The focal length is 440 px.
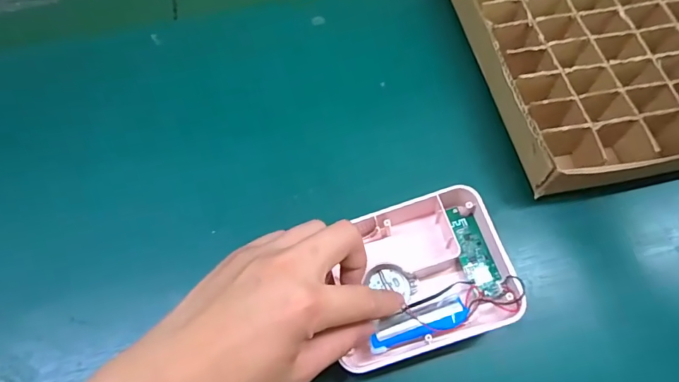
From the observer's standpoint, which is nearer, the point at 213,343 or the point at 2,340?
the point at 213,343

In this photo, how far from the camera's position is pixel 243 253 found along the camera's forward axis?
0.852 ft

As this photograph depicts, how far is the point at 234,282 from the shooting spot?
0.237m

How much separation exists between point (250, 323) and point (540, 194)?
256 mm

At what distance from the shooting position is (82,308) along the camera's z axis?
0.339m

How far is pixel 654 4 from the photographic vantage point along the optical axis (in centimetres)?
39.6

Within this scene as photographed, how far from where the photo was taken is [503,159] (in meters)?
0.407

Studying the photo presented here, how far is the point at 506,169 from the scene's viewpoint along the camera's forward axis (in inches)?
15.93

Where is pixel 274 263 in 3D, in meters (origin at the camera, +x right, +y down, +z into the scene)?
(-0.035, 0.039, 0.238)

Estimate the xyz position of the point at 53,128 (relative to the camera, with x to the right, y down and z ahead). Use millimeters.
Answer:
(-274, -60, 425)

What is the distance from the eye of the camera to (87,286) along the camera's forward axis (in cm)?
34.6

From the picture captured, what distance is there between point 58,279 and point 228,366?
8.43 inches

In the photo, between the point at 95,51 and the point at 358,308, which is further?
the point at 95,51

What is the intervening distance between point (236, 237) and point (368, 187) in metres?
0.135

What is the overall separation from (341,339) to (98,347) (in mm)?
196

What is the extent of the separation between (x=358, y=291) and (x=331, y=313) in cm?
2.8

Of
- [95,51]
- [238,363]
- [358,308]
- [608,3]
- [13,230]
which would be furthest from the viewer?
[95,51]

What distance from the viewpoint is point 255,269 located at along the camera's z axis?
23.9 cm

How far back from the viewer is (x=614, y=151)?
0.370 meters

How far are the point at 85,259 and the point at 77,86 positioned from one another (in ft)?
0.655

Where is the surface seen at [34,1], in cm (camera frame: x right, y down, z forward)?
(-33.3, -20.6, 48.3)

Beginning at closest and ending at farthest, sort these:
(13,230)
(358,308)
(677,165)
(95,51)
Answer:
(358,308)
(677,165)
(13,230)
(95,51)

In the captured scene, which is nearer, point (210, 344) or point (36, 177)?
point (210, 344)
